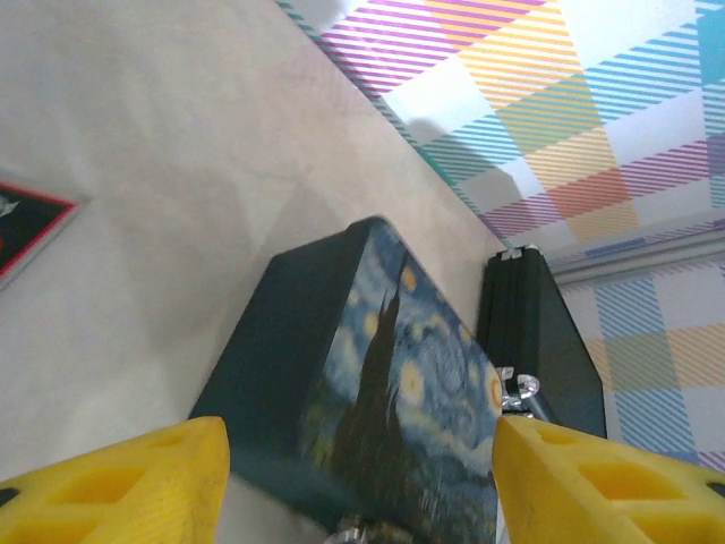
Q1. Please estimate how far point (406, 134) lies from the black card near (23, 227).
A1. Roughly 399 millimetres

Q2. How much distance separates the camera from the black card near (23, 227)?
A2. Roughly 159 millimetres

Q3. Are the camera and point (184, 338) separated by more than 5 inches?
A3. Yes

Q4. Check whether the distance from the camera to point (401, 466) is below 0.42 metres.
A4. Yes

